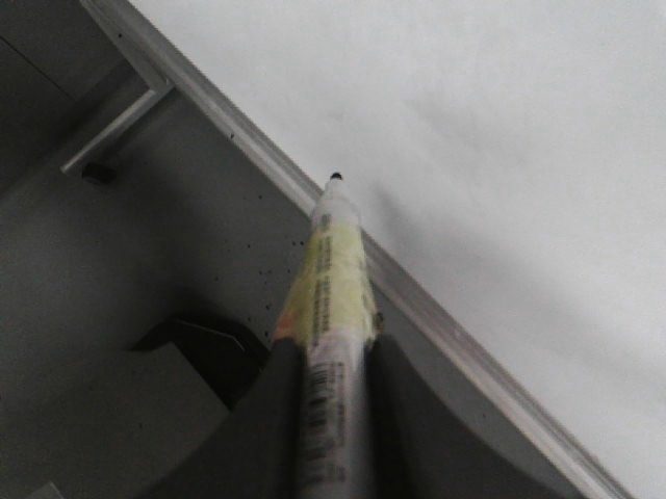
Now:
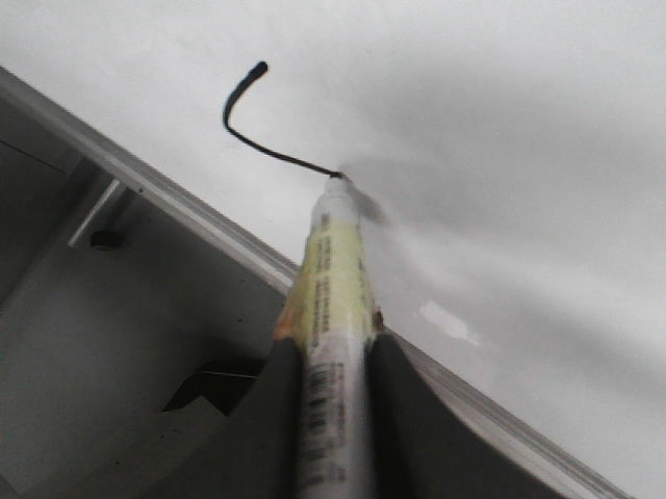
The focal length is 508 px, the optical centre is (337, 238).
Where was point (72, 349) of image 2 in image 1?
[43, 274]
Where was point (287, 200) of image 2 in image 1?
[375, 171]
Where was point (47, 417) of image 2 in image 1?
[5, 335]
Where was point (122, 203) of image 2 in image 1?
[121, 140]
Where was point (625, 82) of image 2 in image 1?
out of view
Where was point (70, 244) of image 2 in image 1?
[63, 171]
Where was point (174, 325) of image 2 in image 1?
[150, 270]
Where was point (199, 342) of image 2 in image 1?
[172, 291]
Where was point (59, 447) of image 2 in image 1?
[13, 366]
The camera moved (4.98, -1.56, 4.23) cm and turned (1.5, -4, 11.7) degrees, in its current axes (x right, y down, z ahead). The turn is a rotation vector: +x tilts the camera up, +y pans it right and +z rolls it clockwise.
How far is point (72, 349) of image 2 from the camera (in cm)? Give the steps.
Match in image 1: (43, 274)
Lens distortion: small
With the camera's turn undone = (43, 274) rotated by (-1.5, 4, -11.7) degrees = (101, 339)
Shift in x = 101 - 72 = 29 px
Pixels from centre = 101 - 337 = -236 px
Depth = (focal length × move right - pixels from centre × move ahead) / shift = (508 × 4.98 - (-236) × 4.23) / 29 = (2529.84 - (-998.28)) / 29 = 3528.12 / 29 = 121.7 cm
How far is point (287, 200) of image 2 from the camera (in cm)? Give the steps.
Match in image 1: (375, 171)
Lens distortion: small
With the camera's turn undone = (375, 171) rotated by (-1.5, 4, -11.7) degrees = (397, 174)
Shift in x = 397 - 287 = 110 px
Pixels from centre = 397 - 337 = 60 px
Depth = (focal length × move right - pixels from centre × move ahead) / shift = (508 × 4.98 - 60 × 4.23) / 110 = (2529.84 - 253.8) / 110 = 2276.04 / 110 = 20.7 cm
